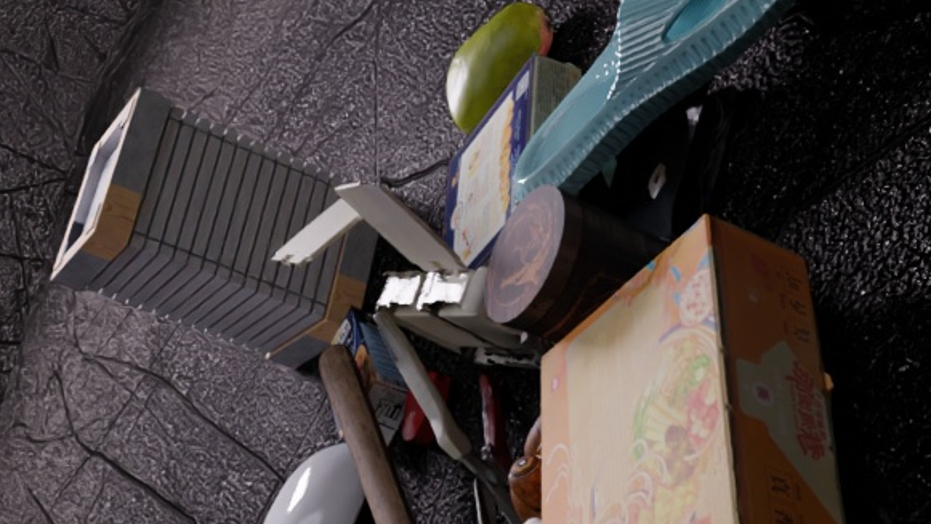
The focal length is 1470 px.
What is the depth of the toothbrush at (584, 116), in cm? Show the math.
Edge pixels: (605, 48), (606, 185)
True span parallel to the image plane ≈ 9.4 cm
Span in pixels = √((606 − 605)² + (185 − 48)²) = 137 px
Depth = focal length × true span ÷ span in pixels = 1470 × 9.4 ÷ 137 = 100.9 cm
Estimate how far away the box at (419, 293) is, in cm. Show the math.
Edge pixels: (291, 236), (536, 363)
True span parallel to the image plane ≈ 17.5 cm
Span in pixels = √((536 − 291)² + (363 − 236)²) = 276 px
Depth = focal length × true span ÷ span in pixels = 1470 × 17.5 ÷ 276 = 93.2 cm
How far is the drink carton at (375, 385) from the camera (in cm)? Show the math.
Edge pixels: (339, 325), (399, 443)
True span parallel to the image plane ≈ 10.6 cm
Span in pixels = √((399 − 339)² + (443 − 325)²) = 132 px
Depth = focal length × true span ÷ span in pixels = 1470 × 10.6 ÷ 132 = 118.0 cm
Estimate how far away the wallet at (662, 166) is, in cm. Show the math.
Edge pixels: (729, 91), (657, 240)
True span parallel to the image plane ≈ 10.0 cm
Span in pixels = √((729 − 657)² + (240 − 91)²) = 165 px
Depth = focal length × true span ÷ span in pixels = 1470 × 10.0 ÷ 165 = 89.1 cm
